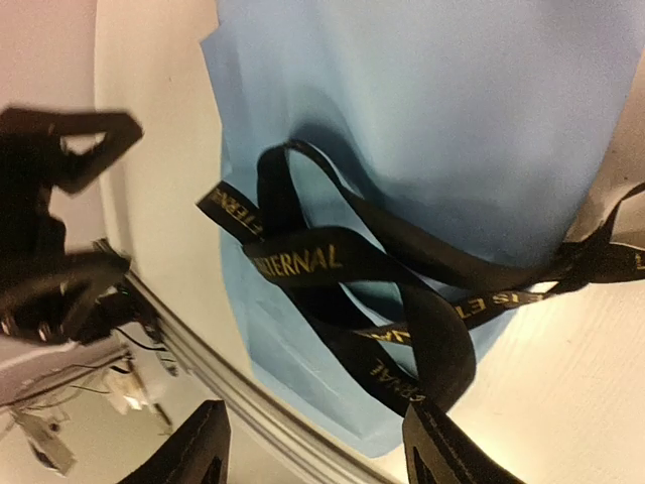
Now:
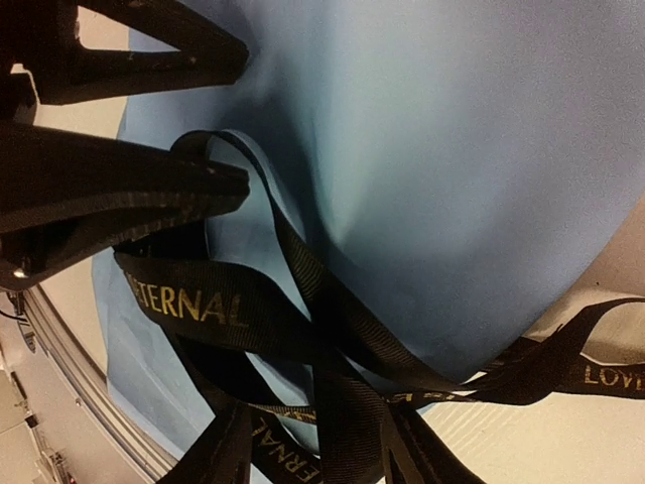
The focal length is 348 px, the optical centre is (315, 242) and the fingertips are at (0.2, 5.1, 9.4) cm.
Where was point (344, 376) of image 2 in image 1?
[422, 289]
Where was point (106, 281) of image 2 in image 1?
[238, 279]
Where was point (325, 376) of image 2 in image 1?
[408, 291]
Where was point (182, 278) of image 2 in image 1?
[293, 244]
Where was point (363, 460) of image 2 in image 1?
[453, 358]
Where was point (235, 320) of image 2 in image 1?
[333, 263]
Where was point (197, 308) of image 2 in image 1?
[307, 263]
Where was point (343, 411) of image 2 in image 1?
[430, 315]
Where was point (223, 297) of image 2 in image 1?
[322, 250]
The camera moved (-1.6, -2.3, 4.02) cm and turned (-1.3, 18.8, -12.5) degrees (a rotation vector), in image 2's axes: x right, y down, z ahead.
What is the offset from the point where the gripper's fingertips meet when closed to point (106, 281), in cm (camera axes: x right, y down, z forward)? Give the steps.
In image 1: (238, 279)
Lens distortion: too large to triangulate
Estimated depth ≈ 18.1 cm
Right of the camera ≈ -12.4 cm
Down from the camera ≈ 2.3 cm
From the fingertips = (right, down, depth) - fingertips = (-12.4, 2.3, 18.1) - (0.2, 5.1, 9.4) = (-12.6, -2.8, 8.7) cm
Between the fingers? no
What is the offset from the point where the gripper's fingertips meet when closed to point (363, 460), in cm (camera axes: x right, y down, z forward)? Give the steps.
In image 1: (453, 358)
Lens distortion: too large to triangulate
Estimated depth ≈ 10.0 cm
Right of the camera ≈ 1.6 cm
Down from the camera ≈ 7.3 cm
From the fingertips = (right, down, depth) - fingertips = (1.6, 7.3, 10.0) - (0.2, 5.1, 9.4) = (1.4, 2.2, 0.6) cm
Between the fingers? no
